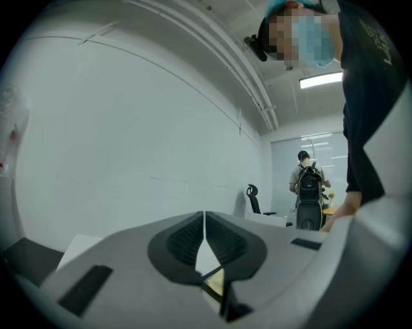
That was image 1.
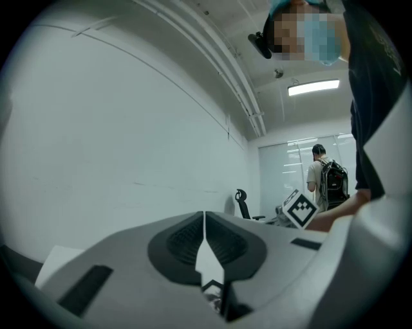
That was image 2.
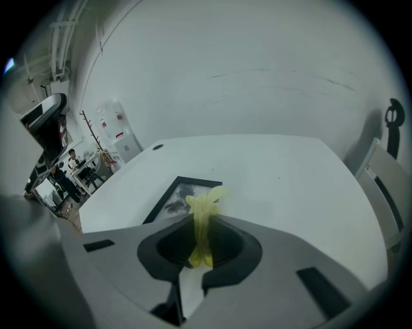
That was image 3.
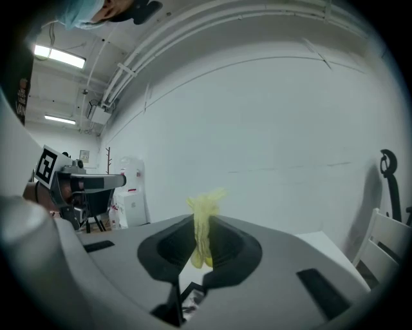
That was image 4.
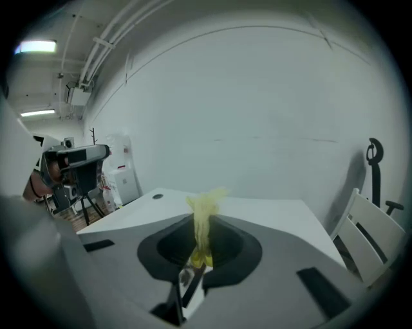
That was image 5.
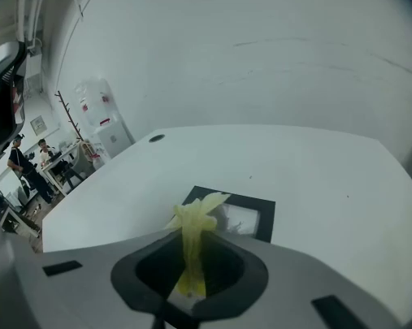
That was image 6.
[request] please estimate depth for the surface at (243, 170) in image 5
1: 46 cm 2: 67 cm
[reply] 2
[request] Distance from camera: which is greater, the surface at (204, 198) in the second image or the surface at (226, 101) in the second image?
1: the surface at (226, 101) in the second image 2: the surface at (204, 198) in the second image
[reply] 1
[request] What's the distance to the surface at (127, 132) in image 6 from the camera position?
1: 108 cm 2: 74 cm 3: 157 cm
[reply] 1
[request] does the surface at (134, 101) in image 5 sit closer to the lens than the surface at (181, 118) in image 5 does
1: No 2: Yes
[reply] 1
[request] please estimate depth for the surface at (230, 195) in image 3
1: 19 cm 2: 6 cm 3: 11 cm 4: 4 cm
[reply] 1
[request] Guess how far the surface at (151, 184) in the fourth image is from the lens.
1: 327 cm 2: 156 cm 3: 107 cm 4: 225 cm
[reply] 3
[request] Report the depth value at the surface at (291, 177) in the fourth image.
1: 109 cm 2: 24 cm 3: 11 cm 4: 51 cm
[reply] 4
